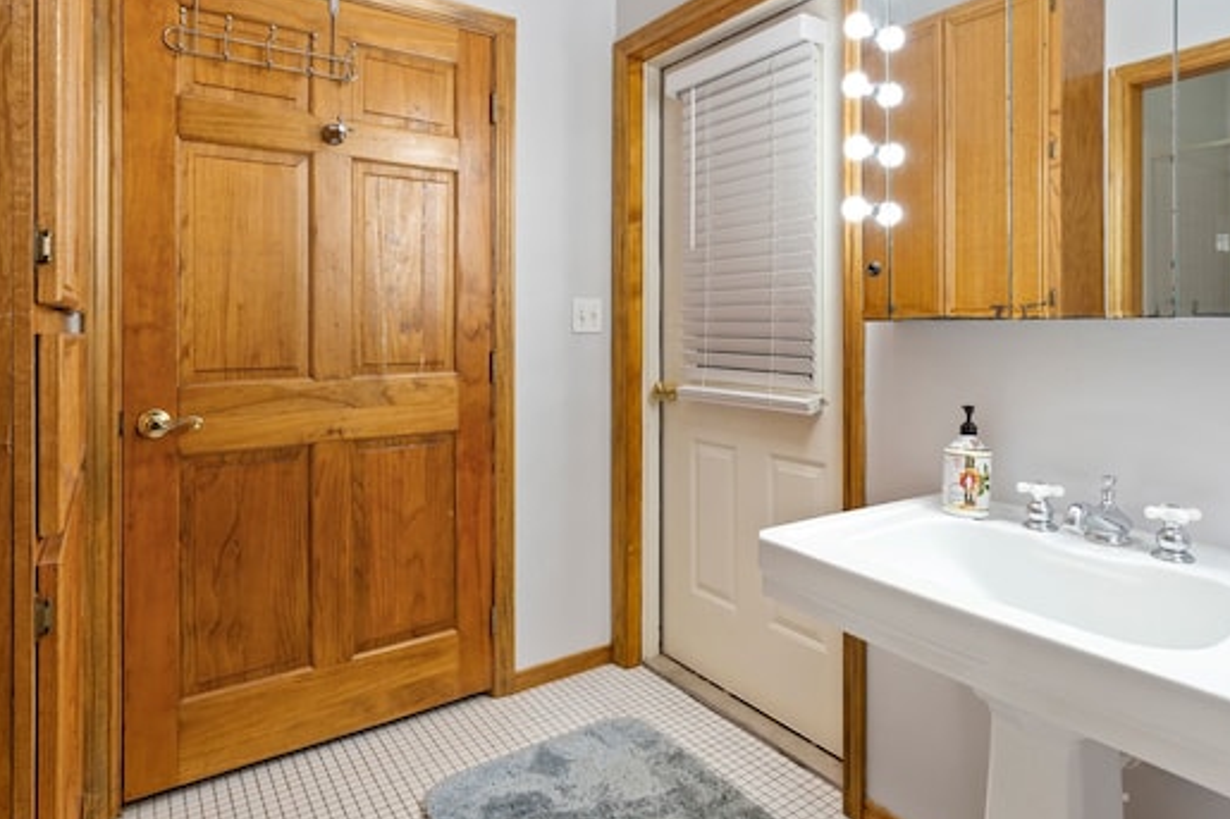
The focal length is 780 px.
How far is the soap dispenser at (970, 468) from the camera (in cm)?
143.0
